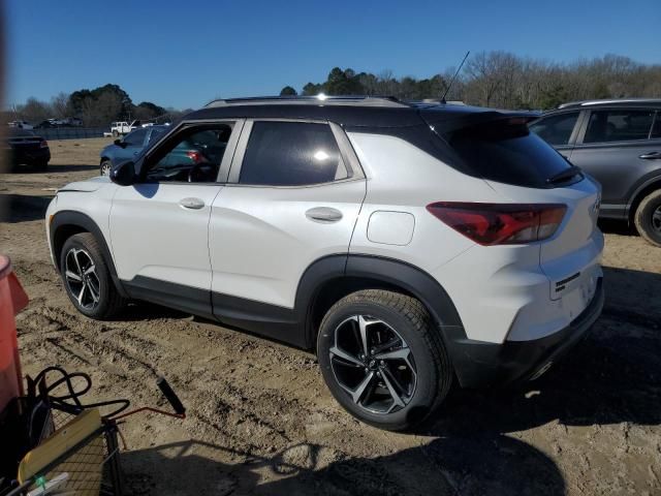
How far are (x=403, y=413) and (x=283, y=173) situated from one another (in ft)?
5.12

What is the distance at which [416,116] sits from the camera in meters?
2.91

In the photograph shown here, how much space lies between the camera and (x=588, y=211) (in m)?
3.01

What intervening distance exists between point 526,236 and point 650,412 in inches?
59.4

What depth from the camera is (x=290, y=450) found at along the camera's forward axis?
9.39 ft

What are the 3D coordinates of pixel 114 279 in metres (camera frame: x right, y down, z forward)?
(-1.73, 0.25, 4.29)

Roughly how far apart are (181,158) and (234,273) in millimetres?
1421

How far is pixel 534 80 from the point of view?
145 feet

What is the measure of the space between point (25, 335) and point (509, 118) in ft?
13.0

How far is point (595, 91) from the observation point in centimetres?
4519

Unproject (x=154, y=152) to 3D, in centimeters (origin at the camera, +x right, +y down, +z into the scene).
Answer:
(-130, -71, 398)

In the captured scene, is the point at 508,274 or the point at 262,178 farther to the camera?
the point at 262,178

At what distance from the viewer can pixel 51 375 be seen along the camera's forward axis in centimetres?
371

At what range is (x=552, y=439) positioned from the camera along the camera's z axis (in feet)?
9.55

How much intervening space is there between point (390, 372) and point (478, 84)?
1790cm

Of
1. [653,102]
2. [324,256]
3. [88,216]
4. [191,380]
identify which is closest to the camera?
[324,256]

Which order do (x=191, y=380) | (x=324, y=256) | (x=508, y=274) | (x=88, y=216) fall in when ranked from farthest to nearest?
(x=88, y=216), (x=191, y=380), (x=324, y=256), (x=508, y=274)

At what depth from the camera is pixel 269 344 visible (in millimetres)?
4133

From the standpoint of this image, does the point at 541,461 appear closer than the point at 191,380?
Yes

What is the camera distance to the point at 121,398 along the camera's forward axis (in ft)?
11.1

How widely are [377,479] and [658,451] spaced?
1497 millimetres

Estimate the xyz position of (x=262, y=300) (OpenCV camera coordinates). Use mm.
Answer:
(-421, 325, 3348)

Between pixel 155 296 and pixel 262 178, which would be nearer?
pixel 262 178
